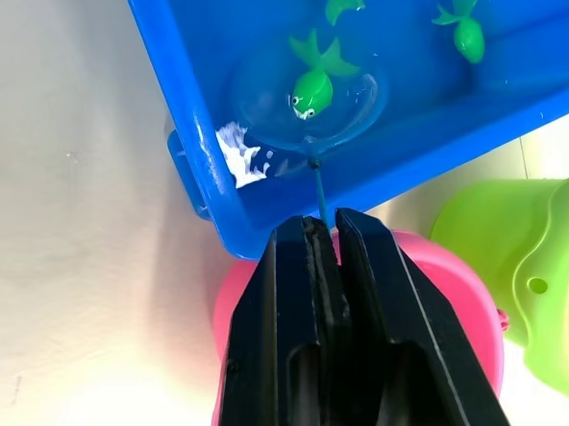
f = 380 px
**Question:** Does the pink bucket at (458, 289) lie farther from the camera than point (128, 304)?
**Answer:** No.

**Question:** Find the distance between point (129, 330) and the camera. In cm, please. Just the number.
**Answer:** 19.5

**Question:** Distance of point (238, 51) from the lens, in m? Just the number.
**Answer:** 0.179

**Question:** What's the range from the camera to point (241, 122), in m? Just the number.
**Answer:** 0.185

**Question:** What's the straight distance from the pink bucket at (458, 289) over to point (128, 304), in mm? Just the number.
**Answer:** 159

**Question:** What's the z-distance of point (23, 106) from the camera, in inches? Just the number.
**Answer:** 6.4

